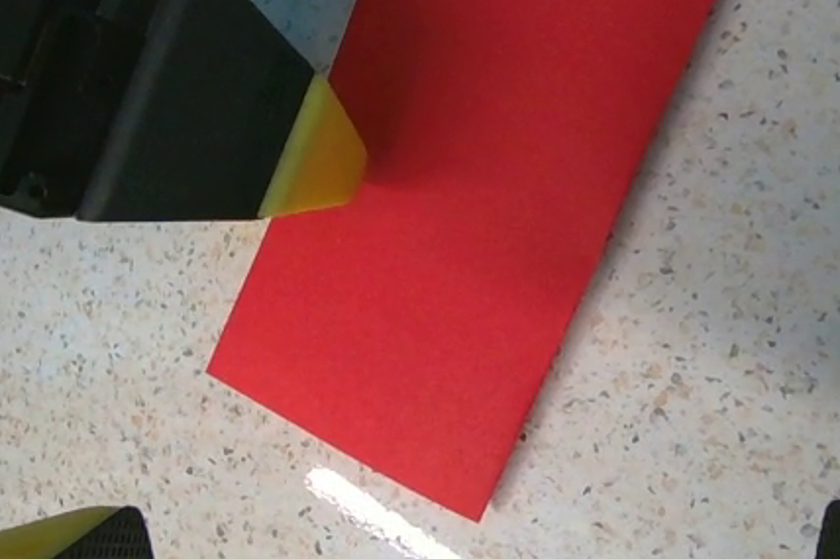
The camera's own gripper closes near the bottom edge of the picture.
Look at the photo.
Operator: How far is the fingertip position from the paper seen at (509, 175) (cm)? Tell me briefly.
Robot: Around 14.1 centimetres, I'd say.
